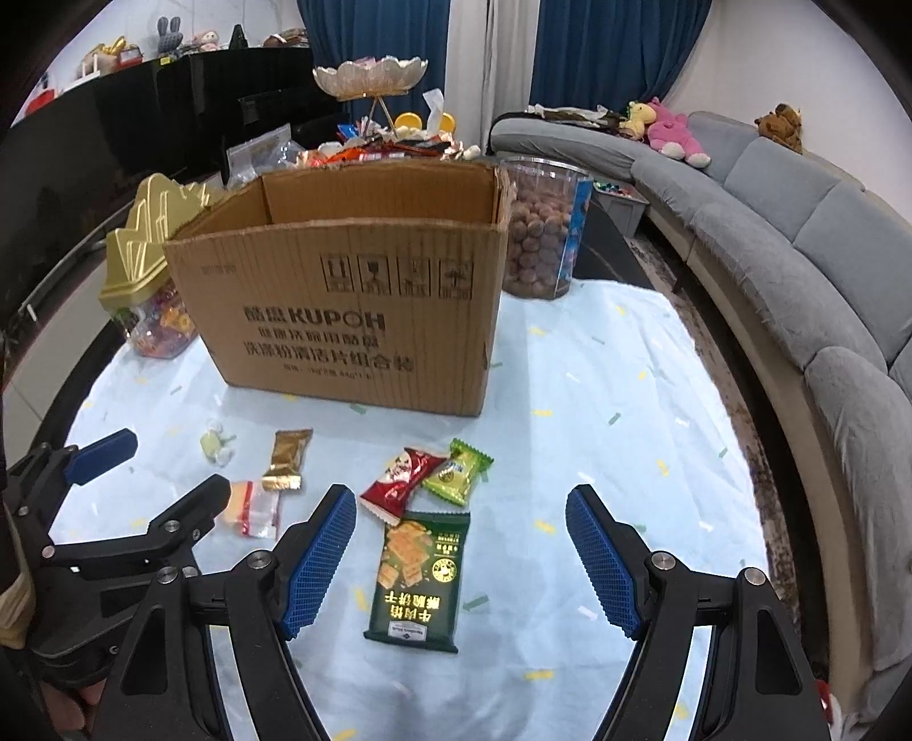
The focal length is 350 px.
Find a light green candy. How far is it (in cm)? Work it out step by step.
Position in the image: (459, 473)
Edge pixels: (442, 499), (473, 447)
Size in pixels = √((473 − 442)² + (499 − 447)²) = 61 px
Real size ≈ 4.1 cm
Distance from the camera = focal length × real size ÷ size in pixels = 350 × 4.1 ÷ 61 = 23.5 cm
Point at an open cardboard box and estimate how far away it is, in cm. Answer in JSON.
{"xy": [348, 320], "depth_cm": 19.9}
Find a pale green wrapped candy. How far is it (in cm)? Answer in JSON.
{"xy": [217, 445], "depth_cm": 22.5}
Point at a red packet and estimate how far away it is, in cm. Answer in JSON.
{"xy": [397, 485], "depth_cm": 21.0}
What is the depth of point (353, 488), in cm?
22.4
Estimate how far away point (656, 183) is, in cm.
114.7
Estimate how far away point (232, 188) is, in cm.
39.4
